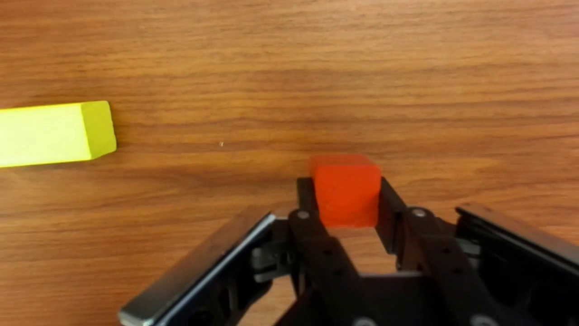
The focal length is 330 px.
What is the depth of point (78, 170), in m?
0.20
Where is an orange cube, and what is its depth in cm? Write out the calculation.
Position in the image: (347, 195)
Endpoints: (315, 191), (380, 191)
Apparent span = 380 − 315 = 65 px
Actual span ≈ 3.0 cm
Depth = focal length × actual span / apparent span = 330 × 3.0 / 65 = 15.2 cm
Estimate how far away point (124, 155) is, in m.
0.20
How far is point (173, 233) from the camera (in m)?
0.21
